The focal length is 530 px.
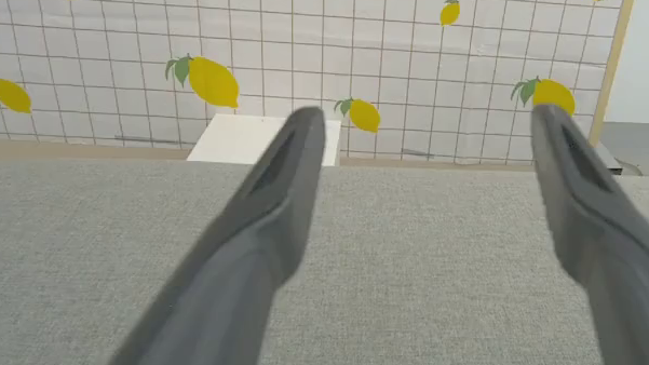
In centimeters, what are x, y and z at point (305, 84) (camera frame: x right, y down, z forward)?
(-3.4, -16.8, 90.6)

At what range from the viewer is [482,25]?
81.4cm

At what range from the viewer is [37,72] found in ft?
3.091

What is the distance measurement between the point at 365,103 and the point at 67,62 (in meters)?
0.500

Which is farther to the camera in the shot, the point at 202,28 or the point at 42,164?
the point at 202,28

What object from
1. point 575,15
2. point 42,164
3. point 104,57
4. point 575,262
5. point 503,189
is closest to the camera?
point 575,262

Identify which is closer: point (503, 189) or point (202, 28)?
point (503, 189)

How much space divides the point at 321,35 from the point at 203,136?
0.833 ft

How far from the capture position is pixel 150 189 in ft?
1.329

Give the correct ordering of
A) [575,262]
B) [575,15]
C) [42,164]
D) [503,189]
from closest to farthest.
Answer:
[575,262], [503,189], [42,164], [575,15]

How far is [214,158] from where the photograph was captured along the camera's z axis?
84.8 cm

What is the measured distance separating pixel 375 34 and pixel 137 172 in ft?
1.708

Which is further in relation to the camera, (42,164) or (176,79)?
(176,79)

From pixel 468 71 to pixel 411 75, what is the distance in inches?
3.79

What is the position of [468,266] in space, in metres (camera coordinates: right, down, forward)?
(0.085, 0.049, 0.319)

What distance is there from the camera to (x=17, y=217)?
38.1 centimetres

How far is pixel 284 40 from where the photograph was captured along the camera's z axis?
33.98 inches

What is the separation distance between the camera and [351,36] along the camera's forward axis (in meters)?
0.847

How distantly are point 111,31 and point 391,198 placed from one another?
2.235 ft

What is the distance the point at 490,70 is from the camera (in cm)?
85.7

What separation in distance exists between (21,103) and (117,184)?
2.276ft

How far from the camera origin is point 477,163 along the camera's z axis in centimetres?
96.3

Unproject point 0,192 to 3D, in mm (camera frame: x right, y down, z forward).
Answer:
(-225, 4, 410)
